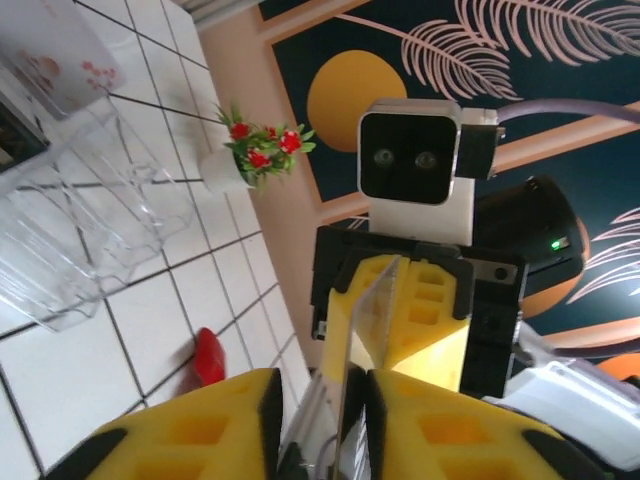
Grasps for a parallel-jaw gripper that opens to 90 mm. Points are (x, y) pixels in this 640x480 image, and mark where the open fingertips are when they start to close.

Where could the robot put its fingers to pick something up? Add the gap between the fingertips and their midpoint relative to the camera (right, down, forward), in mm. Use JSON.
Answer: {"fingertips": [[191, 341], [217, 383]], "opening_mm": 64, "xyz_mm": [-128, 136, 445]}

